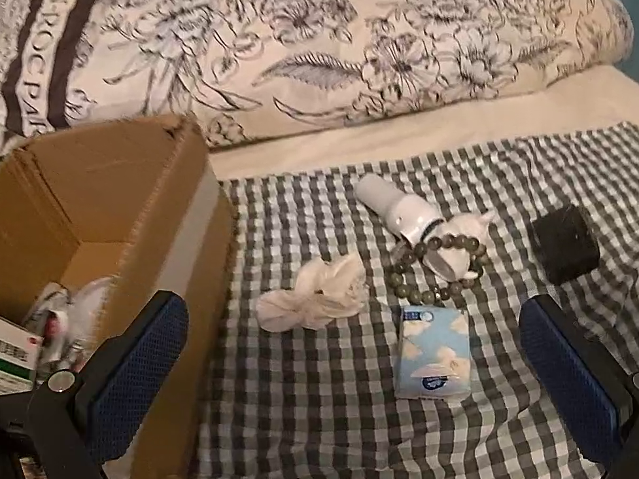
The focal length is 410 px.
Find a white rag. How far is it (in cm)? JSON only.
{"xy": [313, 296], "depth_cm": 30.2}
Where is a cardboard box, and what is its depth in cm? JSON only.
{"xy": [106, 191], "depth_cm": 34.6}
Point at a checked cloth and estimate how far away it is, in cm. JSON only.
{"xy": [342, 453], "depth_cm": 22.5}
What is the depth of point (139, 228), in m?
0.204
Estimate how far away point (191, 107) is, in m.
0.466
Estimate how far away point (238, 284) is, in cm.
35.5
